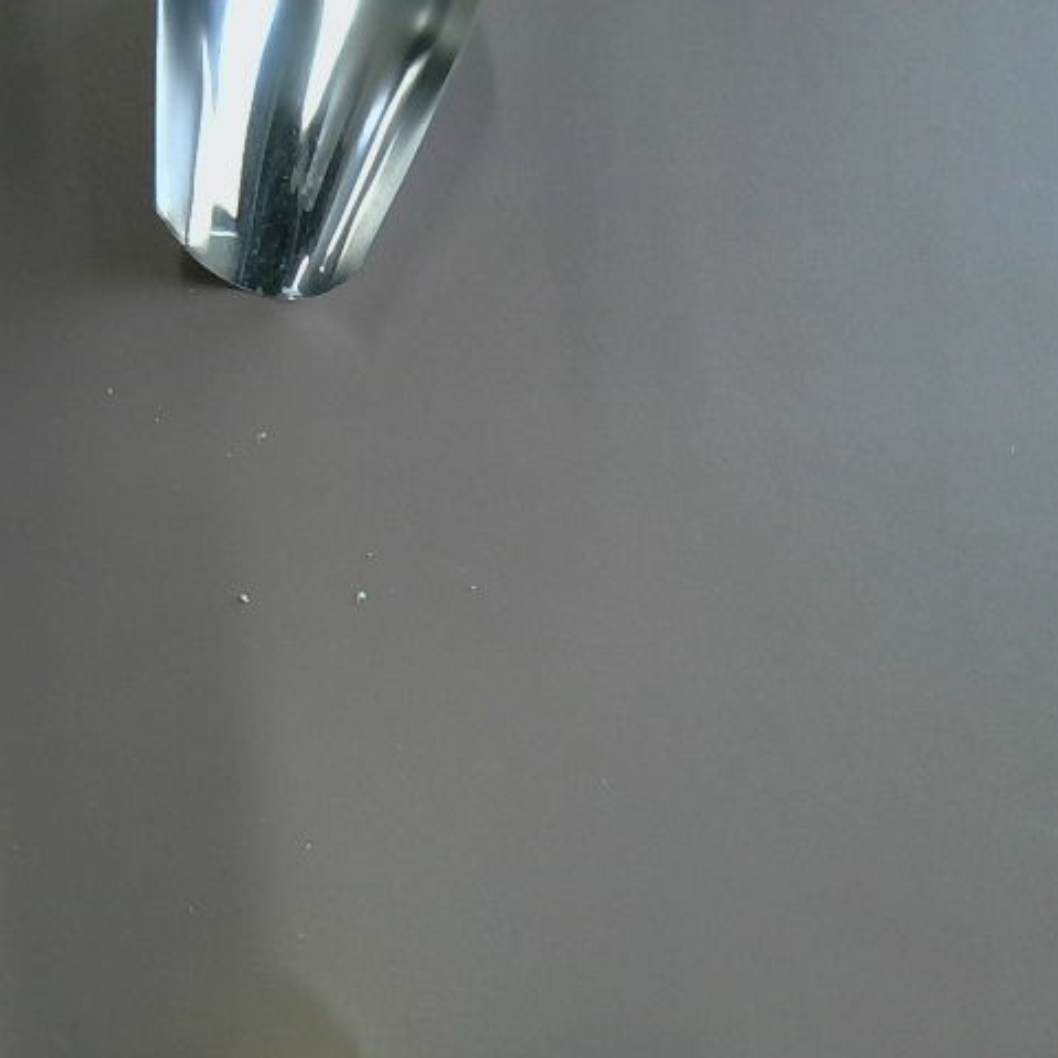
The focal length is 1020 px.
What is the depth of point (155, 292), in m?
0.34
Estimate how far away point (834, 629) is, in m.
0.34
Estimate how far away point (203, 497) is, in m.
0.34
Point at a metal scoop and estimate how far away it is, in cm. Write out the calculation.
Position in the image: (298, 104)
Edge pixels: (157, 149), (415, 149)
Size in pixels = 415 − 157 = 258 px
Real size ≈ 8.2 cm
Depth = focal length × real size ÷ size in pixels = 1020 × 8.2 ÷ 258 = 32.4 cm
